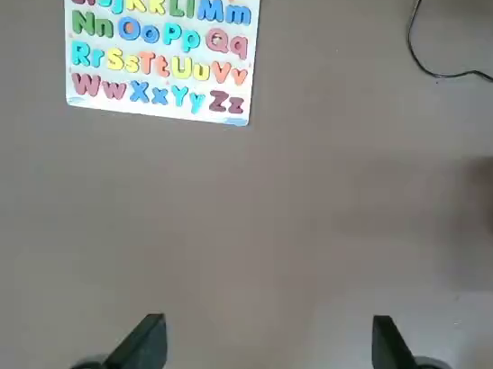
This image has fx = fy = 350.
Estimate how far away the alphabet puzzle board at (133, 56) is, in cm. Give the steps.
Real size ≈ 30.1 cm
Edge pixels: (66, 56), (254, 56)
Size in pixels = 254 − 66 = 188 px
Distance from the camera = focal length × real size ÷ size in pixels = 350 × 30.1 ÷ 188 = 56.0 cm
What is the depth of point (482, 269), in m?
0.65
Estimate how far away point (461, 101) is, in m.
0.58
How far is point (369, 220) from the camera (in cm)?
62.6
